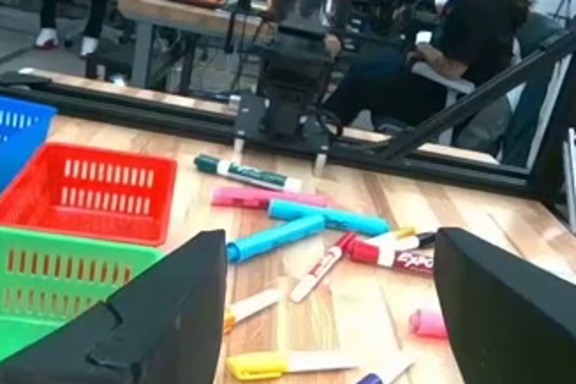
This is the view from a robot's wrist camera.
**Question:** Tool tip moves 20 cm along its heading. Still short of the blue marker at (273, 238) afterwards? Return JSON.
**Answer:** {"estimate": true}

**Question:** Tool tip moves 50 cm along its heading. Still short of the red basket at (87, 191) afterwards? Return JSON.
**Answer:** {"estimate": false}

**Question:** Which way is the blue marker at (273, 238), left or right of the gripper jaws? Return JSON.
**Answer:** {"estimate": "left"}

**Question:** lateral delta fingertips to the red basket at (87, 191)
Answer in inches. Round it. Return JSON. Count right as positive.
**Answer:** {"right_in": -7}

